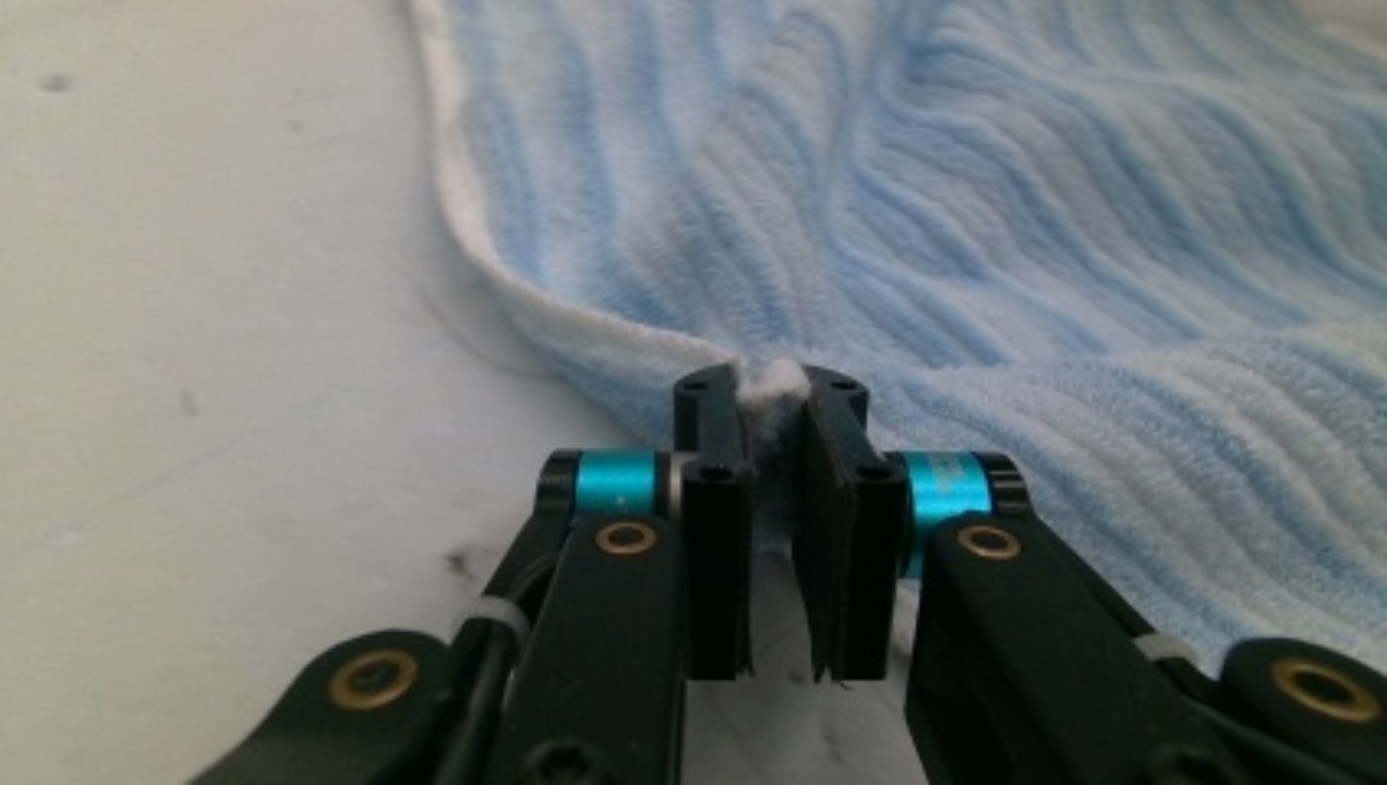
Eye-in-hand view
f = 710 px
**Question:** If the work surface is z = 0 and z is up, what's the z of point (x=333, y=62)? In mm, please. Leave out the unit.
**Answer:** 0

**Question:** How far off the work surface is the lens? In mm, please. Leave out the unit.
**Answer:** 109

